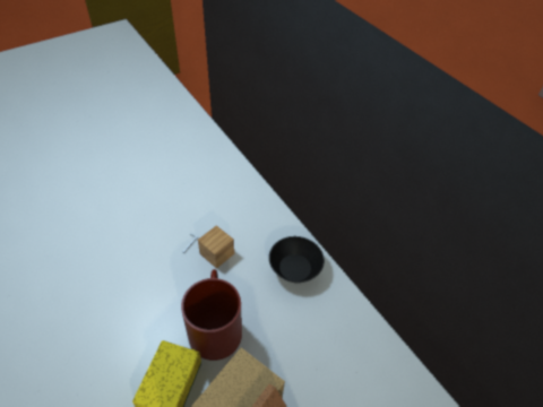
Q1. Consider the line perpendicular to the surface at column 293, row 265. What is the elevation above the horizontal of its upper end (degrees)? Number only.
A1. 90

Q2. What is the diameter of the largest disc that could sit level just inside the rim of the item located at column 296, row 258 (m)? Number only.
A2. 0.092

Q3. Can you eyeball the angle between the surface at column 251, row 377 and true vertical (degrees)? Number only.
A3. 90

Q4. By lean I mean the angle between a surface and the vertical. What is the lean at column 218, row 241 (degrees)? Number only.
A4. 89

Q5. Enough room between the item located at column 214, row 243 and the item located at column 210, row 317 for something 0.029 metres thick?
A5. Yes

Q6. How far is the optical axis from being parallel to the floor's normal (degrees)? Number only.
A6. 41

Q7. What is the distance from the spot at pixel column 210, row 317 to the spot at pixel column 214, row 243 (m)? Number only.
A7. 0.125

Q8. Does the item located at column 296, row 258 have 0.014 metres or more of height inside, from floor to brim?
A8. Yes

